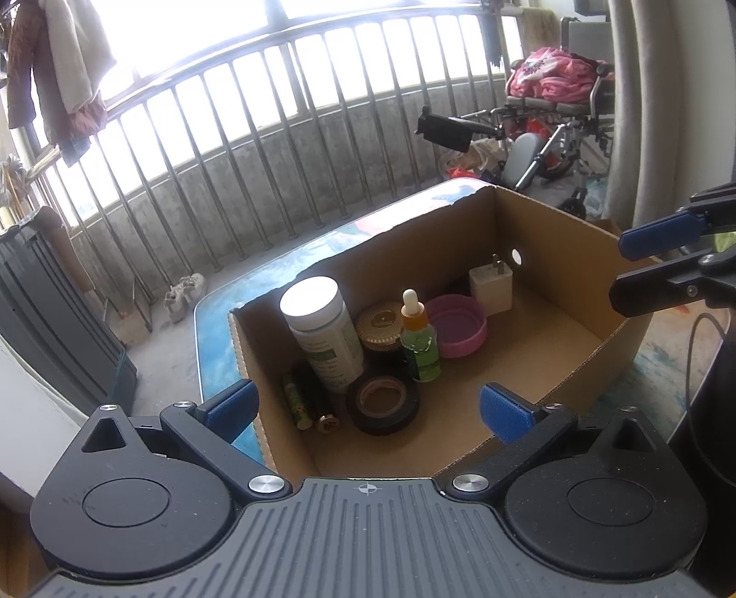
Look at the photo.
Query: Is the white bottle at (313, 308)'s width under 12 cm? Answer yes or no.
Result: yes
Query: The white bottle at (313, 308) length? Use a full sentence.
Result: The length of the white bottle at (313, 308) is about 10.1 cm.
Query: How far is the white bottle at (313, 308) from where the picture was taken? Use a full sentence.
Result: From the viewpoint of this photo, the white bottle at (313, 308) is 26.4 cm away.
